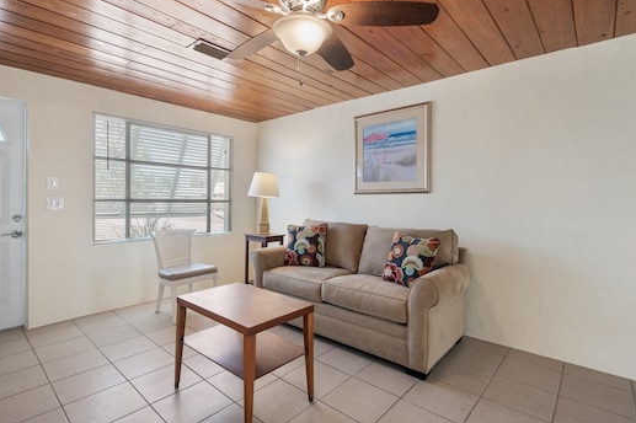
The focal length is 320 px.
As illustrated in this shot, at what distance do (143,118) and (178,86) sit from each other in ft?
2.32

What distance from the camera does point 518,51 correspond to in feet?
7.87

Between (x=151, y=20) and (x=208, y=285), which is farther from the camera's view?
(x=208, y=285)

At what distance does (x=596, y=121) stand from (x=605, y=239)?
0.83 m

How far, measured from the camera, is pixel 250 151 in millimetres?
4661

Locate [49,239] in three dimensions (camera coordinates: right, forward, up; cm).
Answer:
(-250, 298, -25)

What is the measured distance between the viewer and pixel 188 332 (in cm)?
282

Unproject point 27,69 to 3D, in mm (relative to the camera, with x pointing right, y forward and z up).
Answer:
(-2538, 2755, 1244)

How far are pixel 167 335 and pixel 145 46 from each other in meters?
2.33

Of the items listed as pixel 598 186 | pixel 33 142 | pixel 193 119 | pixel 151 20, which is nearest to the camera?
pixel 151 20

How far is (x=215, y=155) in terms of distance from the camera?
4.32 metres

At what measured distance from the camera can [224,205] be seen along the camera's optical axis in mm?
4421

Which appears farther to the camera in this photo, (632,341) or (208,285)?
(208,285)

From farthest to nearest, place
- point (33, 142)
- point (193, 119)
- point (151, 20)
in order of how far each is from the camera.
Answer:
point (193, 119) → point (33, 142) → point (151, 20)

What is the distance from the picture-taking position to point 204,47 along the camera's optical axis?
7.42 feet

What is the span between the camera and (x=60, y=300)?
306 centimetres

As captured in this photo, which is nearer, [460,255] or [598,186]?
[598,186]

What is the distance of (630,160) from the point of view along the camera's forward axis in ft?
7.23

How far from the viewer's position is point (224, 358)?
186 cm

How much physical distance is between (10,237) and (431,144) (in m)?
3.91

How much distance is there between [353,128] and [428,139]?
880mm

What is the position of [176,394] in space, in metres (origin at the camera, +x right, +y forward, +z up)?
(-0.87, 1.99, -1.11)

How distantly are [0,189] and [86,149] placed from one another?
2.45ft
